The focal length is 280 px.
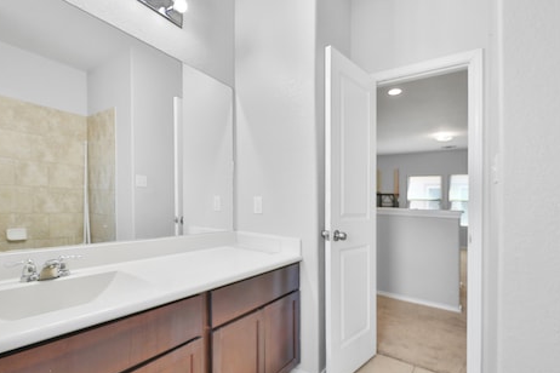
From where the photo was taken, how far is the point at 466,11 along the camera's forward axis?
6.08 ft

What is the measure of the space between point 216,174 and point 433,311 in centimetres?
252

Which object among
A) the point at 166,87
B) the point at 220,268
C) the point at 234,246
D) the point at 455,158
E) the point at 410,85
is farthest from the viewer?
the point at 455,158

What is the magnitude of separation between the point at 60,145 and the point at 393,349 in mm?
2491

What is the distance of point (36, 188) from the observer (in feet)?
3.86

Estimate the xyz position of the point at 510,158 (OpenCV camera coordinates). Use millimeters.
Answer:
(783, -96, 995)

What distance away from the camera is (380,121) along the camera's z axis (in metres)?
4.97

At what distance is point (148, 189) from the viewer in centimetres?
155

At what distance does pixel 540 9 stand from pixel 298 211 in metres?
1.32

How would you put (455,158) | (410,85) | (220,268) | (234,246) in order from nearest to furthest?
(220,268) < (234,246) < (410,85) < (455,158)

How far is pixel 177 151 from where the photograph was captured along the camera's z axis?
1731mm

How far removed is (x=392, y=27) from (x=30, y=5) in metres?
2.11

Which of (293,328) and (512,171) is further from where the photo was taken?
(293,328)

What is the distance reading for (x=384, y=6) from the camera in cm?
213

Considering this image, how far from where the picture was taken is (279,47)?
1.88 meters

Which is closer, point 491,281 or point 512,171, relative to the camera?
point 512,171

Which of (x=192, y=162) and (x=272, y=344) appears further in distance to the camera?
(x=192, y=162)

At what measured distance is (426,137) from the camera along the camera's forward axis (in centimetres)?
620

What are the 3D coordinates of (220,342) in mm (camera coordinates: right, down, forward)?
(-266, 681, 1224)

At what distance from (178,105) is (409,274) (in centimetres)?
286

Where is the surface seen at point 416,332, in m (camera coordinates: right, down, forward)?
(1.14, 1.23, 2.41)

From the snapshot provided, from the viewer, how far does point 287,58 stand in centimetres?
183

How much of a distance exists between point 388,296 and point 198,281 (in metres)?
2.79
